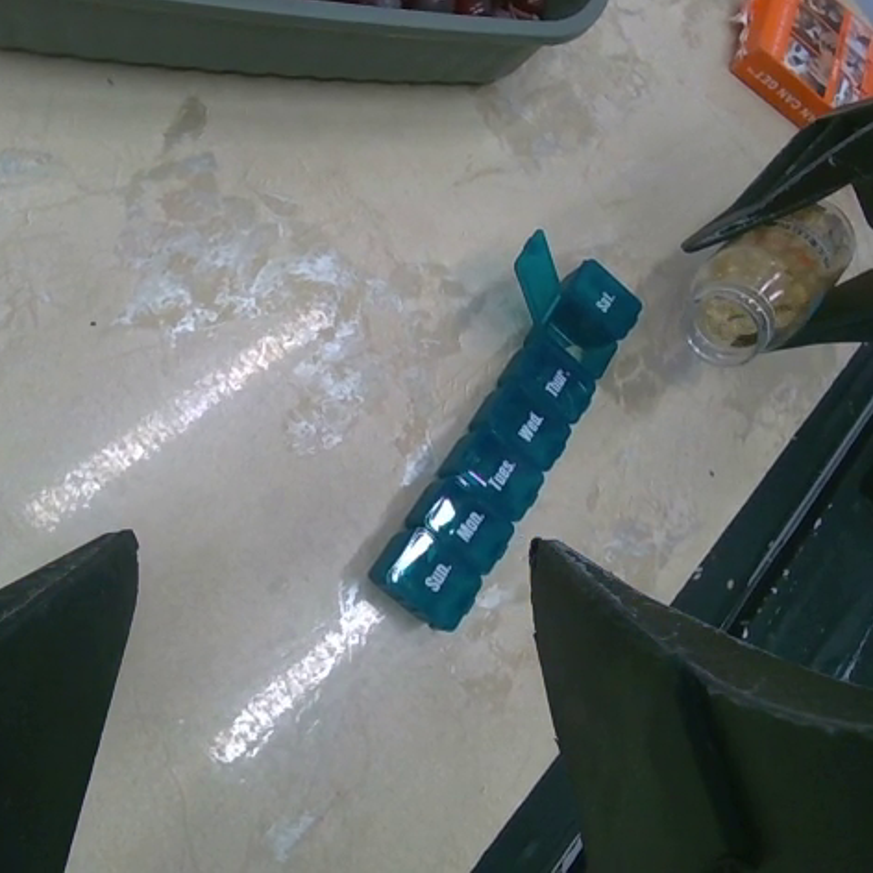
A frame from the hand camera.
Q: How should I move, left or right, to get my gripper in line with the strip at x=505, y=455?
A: Right, I think.
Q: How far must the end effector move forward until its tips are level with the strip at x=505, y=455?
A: 12.6 cm along the approach axis.
